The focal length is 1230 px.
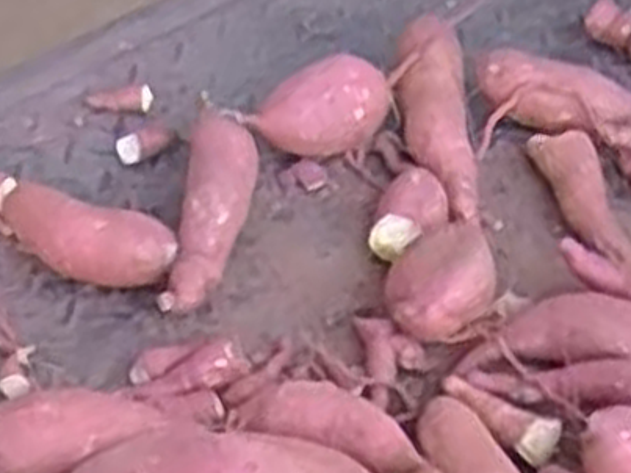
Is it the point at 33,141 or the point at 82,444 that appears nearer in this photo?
the point at 82,444

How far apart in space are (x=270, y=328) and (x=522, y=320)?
0.149m

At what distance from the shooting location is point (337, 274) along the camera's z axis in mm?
780

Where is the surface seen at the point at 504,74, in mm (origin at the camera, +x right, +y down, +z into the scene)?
(128, -110, 853)

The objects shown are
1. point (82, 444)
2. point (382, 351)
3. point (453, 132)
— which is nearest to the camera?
point (82, 444)

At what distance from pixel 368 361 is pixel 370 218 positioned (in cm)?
11.9

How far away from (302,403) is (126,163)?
28.2 cm

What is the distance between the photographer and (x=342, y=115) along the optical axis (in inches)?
32.82

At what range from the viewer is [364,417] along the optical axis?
64.0cm

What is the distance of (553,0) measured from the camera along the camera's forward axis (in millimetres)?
1014

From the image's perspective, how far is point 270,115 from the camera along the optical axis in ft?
2.730

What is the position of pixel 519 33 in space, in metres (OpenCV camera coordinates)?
(0.158, -0.159, 0.980)

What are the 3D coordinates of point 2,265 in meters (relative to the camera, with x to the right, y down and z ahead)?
(-0.202, 0.019, 0.785)

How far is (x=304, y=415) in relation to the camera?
0.645 meters

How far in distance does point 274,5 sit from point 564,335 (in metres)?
0.423

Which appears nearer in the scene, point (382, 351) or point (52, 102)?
point (382, 351)

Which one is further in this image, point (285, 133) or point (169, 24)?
point (169, 24)

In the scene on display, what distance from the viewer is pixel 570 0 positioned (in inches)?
40.07

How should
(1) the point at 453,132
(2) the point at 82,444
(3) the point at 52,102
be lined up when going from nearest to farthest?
(2) the point at 82,444
(1) the point at 453,132
(3) the point at 52,102

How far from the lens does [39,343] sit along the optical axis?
74.4 centimetres

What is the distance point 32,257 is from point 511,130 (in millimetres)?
337

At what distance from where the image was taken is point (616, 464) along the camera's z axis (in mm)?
620

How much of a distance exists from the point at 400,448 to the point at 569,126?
1.035 ft
